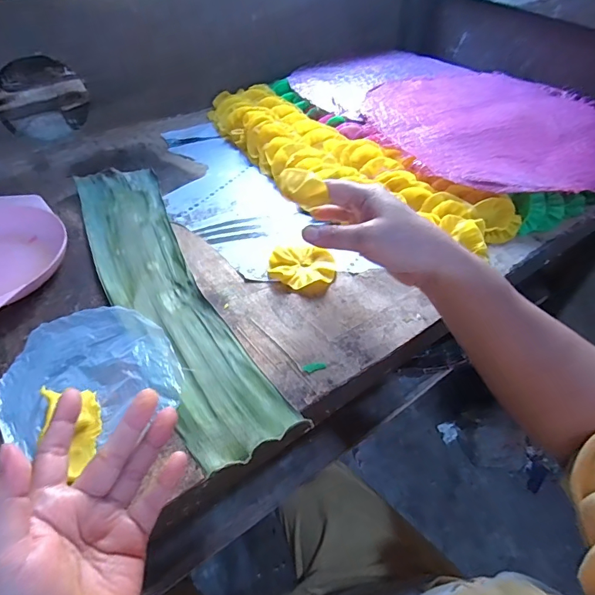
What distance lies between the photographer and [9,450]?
0.21 meters

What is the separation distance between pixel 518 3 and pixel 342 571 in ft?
2.94

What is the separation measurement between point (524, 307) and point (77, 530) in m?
0.33

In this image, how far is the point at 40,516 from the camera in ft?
0.73

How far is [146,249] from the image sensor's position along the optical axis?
17.96 inches

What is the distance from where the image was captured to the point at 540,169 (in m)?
0.52

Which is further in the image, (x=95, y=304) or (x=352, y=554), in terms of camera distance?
(x=352, y=554)

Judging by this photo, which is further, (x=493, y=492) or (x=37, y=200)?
(x=493, y=492)

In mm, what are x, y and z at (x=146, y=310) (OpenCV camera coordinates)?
(-144, 13, 394)

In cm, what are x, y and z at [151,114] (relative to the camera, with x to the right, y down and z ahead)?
(-23.4, -29.4, 66.2)

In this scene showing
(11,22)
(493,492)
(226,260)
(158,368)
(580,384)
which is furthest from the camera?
(493,492)

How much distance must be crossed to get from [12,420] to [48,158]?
1.365 ft

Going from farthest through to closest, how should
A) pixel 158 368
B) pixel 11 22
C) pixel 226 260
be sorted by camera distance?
pixel 11 22
pixel 226 260
pixel 158 368

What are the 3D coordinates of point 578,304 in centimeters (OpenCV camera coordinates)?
(56.3, 1.5, 82.8)

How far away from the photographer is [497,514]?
0.97m

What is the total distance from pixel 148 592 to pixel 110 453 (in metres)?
0.33

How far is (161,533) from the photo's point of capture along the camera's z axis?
0.50m

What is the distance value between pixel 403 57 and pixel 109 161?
56.6cm

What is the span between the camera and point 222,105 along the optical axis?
65.1cm

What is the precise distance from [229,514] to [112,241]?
375mm

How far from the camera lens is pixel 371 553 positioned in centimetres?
50.4

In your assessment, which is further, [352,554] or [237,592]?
[237,592]

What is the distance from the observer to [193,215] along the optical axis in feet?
1.65
